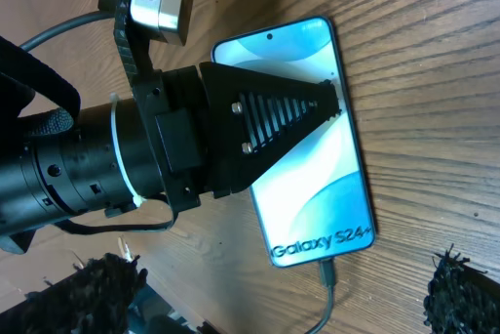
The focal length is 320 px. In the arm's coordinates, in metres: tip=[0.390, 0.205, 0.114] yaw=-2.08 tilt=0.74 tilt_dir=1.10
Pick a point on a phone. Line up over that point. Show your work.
Phone: at (309, 192)
Where the gripper would land: (436, 148)
Gap right in the image ≈ -0.063 m
Gap up in the image ≈ -0.042 m
Image right, in the arm's axes = (cos(yaw), sin(yaw)) = (cos(-2.08), sin(-2.08)) = (-0.487, -0.873)
Image up, in the arm's axes = (-sin(yaw), cos(yaw)) = (0.873, -0.487)
Move = gap right · image right + gap up · image up = -0.063 · (-0.487, -0.873) + (-0.042) · (0.873, -0.487) = (-0.006, 0.075) m
New position = tip + move = (0.390, 0.205) + (-0.006, 0.075) = (0.384, 0.280) m
Distance to move = √((-0.006)² + 0.075²) = 0.075 m
Lined up already (within 0.02 m)? 0.075 ≥ 0.02, so no
